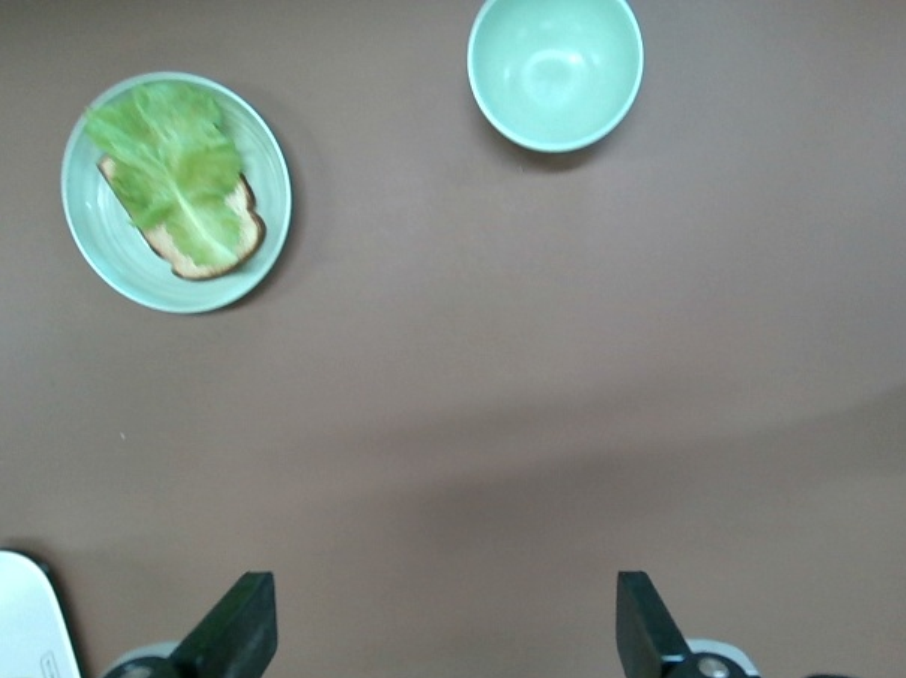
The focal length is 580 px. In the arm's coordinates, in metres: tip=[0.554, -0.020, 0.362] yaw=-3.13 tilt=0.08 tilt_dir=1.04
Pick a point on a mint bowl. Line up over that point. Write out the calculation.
Mint bowl: at (556, 72)
Going straight down, the gripper lands at: (490, 368)
Offset right in the picture: about 0.060 m
Offset up in the picture: about 0.251 m
Picture right, in the arm's axes = (cos(yaw), sin(yaw)) = (cos(-3.13), sin(-3.13)) = (-1.000, -0.012)
Picture up, in the arm's axes = (-sin(yaw), cos(yaw)) = (0.012, -1.000)
Move = offset right * picture right + offset up * picture up = 0.060 * (-1.000, -0.012) + 0.251 * (0.012, -1.000) = (-0.057, -0.252) m
New position = tip + move = (0.554, -0.020) + (-0.057, -0.252) = (0.497, -0.272) m
Distance to move = sqrt((-0.057)^2 + (-0.252)^2) = 0.258 m
Already lined up (within 0.02 m)? 0.258 >= 0.02, so no
